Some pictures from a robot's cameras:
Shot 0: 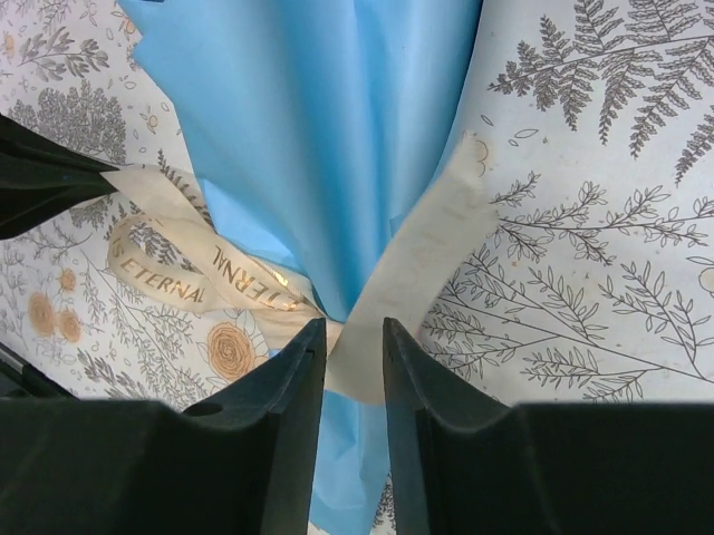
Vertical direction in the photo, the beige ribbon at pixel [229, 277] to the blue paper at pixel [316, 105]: up.
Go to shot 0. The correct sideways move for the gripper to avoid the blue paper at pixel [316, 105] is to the right.
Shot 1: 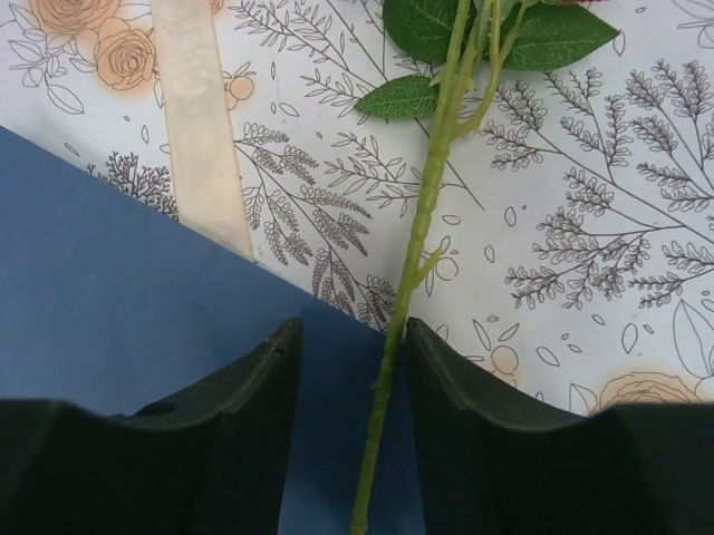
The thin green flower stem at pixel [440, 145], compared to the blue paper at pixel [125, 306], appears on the right side in the image.
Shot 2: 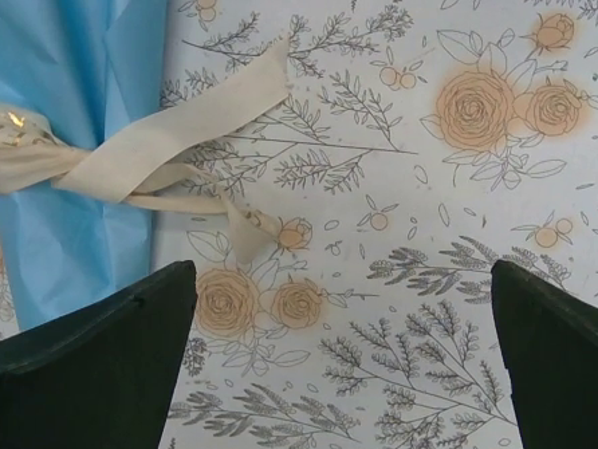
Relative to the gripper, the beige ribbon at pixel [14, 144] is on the left.
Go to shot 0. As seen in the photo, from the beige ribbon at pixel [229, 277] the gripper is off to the right.
